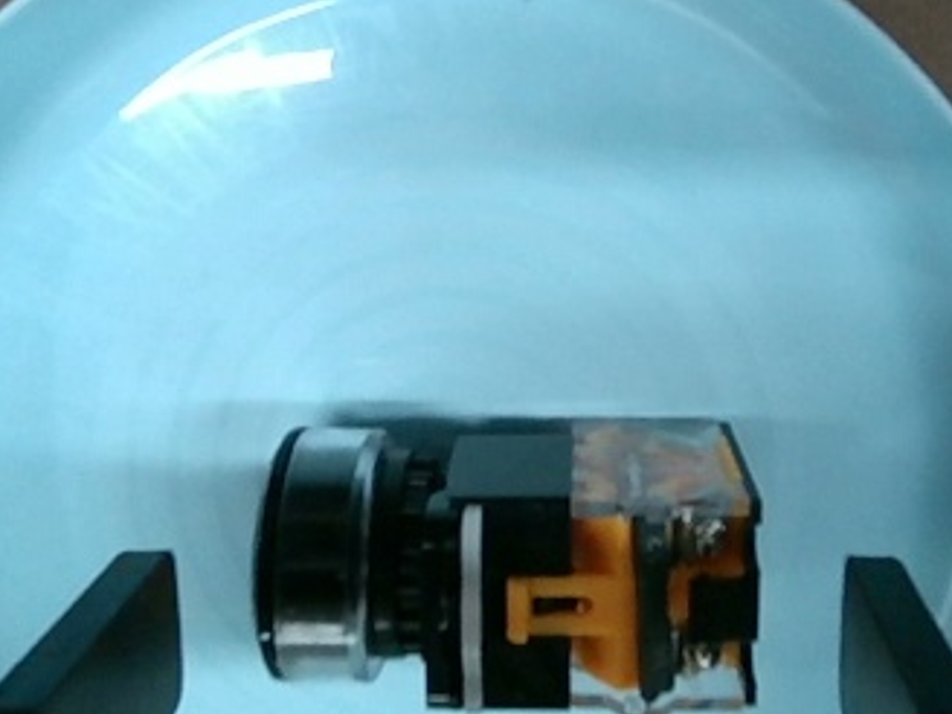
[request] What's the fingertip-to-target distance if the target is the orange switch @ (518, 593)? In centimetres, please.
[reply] 2.2 centimetres.
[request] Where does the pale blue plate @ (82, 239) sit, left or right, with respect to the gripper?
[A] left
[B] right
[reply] [A] left
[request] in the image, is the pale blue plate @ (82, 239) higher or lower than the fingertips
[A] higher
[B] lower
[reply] [A] higher
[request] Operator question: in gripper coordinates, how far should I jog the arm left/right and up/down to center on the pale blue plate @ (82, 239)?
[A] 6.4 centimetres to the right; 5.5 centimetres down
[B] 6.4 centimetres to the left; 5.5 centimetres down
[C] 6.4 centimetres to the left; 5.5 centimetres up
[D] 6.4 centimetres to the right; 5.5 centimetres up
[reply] [C] 6.4 centimetres to the left; 5.5 centimetres up
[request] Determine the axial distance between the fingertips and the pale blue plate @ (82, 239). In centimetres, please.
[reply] 0.8 centimetres.
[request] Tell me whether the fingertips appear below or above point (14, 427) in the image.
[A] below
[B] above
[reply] [A] below
